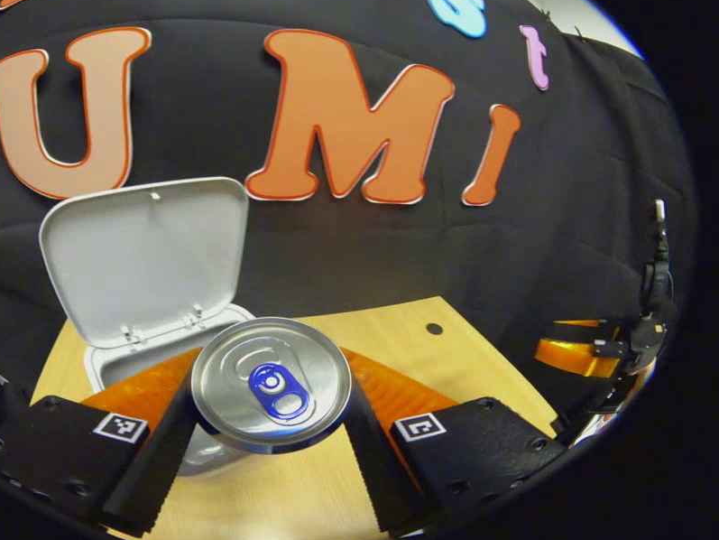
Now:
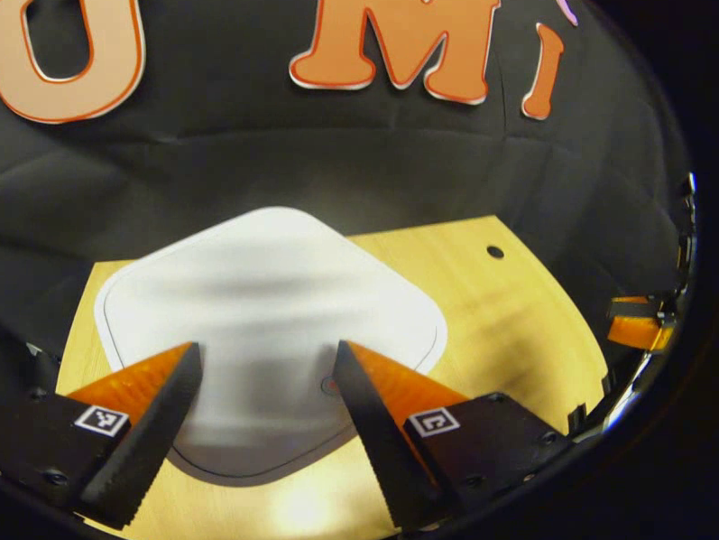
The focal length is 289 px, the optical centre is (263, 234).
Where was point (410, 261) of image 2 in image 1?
[349, 336]
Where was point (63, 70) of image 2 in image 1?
[64, 154]
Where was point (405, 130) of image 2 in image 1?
[343, 230]
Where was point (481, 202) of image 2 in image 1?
[421, 287]
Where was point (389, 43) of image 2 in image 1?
[332, 157]
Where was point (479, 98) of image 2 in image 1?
[416, 199]
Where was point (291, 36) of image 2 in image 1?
[253, 148]
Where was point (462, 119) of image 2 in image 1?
[400, 217]
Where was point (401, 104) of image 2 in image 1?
[341, 209]
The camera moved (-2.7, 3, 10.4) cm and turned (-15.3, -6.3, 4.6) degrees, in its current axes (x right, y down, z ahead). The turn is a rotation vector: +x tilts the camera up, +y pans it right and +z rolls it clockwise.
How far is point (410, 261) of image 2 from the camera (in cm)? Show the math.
Match in image 1: (349, 336)
Lens distortion: too large to triangulate
Depth by eye ≈ 61.8 cm
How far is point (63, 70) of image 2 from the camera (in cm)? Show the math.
Match in image 1: (64, 154)
Lens distortion: too large to triangulate
Depth by eye ≈ 25.6 cm
